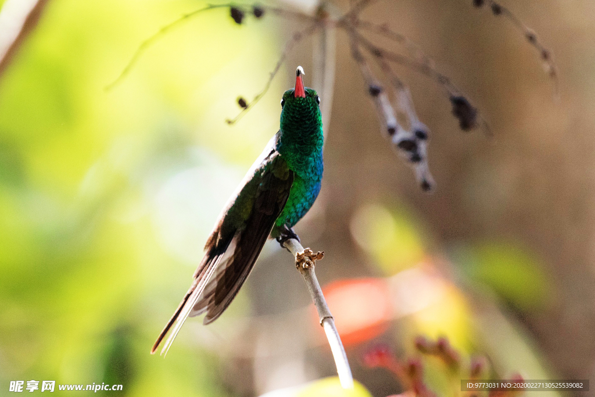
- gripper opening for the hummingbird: 1 in
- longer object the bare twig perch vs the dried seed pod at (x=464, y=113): the bare twig perch
